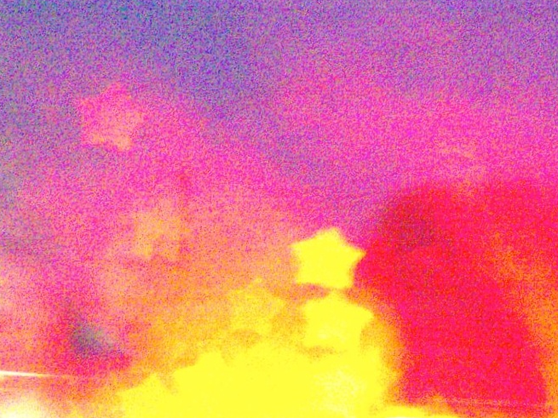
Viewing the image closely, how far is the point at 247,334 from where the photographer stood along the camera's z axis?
11.0 feet

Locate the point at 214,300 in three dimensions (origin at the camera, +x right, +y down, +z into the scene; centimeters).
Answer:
(-25, 35, 341)

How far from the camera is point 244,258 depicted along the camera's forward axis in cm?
333

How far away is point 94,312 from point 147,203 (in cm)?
45

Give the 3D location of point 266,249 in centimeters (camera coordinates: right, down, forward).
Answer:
(-4, 15, 326)

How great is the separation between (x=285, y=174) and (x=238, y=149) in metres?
0.17

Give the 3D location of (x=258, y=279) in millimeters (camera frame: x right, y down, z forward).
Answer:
(-75, 266, 3313)

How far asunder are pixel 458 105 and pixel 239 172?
1.08 metres

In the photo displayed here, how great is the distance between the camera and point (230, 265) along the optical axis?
328 centimetres

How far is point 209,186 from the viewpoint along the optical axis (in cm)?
299

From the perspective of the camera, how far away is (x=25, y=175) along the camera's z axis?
3179 mm

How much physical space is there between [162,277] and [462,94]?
5.89 ft

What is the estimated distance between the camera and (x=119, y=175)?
3531 millimetres

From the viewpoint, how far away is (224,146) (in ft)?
9.45

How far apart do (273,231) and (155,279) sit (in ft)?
1.58

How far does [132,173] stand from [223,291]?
25.6 inches

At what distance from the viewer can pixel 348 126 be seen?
2.07 metres

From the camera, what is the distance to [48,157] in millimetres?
3302
